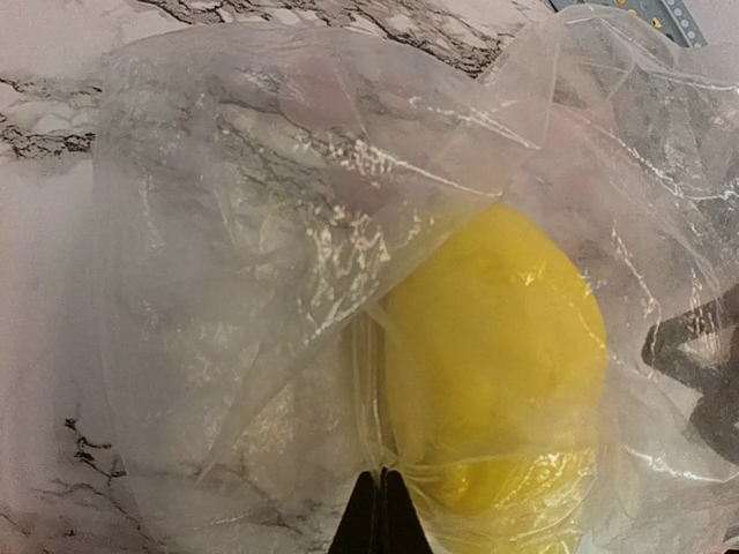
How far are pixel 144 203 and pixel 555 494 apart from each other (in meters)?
0.149

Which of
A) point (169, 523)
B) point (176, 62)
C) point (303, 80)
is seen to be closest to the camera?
point (169, 523)

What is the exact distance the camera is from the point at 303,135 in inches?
4.99

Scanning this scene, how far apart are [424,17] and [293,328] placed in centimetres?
16.5

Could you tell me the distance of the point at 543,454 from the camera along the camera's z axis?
0.316ft

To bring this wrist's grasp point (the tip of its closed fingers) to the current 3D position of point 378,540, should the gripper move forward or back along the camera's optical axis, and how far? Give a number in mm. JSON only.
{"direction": "back", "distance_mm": 29}

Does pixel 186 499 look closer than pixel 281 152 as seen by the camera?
Yes

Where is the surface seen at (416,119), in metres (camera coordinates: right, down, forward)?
(0.016, -0.068, 0.149)

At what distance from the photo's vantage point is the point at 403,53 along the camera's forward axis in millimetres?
153

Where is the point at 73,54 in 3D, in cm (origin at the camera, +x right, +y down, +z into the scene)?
(-10.6, -8.1, 9.1)

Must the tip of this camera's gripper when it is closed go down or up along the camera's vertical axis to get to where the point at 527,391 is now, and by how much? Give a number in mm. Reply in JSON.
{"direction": "up", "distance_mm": 24}

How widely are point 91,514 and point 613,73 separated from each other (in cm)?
37.6

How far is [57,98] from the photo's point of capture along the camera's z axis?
0.088 metres

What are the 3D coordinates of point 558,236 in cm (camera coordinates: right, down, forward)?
(9.1, -2.4, 17.9)

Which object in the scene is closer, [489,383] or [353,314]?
[489,383]

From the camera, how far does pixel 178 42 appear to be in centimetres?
11.0

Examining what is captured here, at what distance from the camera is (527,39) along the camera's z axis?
8.11 inches

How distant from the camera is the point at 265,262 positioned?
115 millimetres

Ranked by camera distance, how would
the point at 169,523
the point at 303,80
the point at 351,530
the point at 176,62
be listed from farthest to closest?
the point at 303,80, the point at 176,62, the point at 169,523, the point at 351,530

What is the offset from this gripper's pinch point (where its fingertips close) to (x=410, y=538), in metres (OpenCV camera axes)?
(0.005, -0.006, -0.031)

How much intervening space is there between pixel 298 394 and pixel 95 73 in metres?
0.128

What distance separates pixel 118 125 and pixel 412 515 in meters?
0.135

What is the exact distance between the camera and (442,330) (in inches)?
4.20

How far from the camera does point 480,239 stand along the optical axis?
0.377ft

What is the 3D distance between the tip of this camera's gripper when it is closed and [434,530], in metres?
0.023

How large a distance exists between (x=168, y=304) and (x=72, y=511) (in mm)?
71

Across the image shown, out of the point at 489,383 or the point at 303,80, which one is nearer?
the point at 489,383
